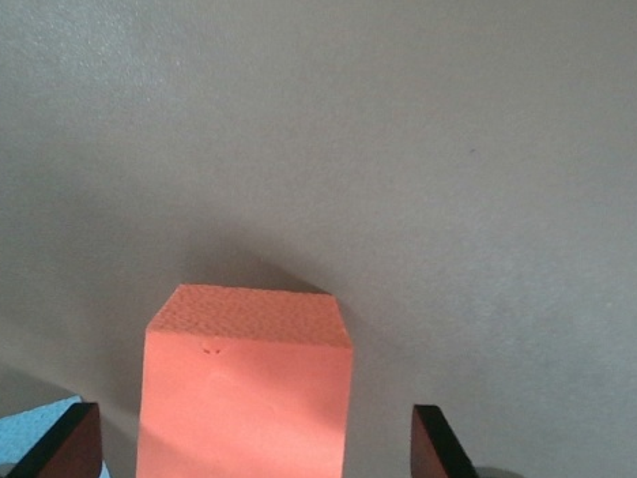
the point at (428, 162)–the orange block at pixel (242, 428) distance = 11.7 cm
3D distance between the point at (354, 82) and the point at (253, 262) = 7.8 cm
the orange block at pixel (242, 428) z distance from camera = 14.9 cm
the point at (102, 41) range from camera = 18.9 cm
